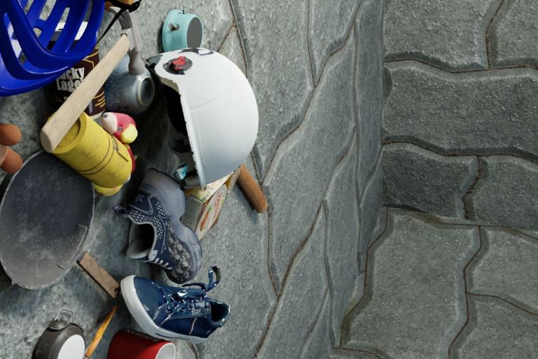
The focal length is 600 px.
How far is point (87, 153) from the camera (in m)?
0.83
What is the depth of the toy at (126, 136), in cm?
98.0
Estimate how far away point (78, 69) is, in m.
0.81
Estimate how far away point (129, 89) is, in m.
0.97
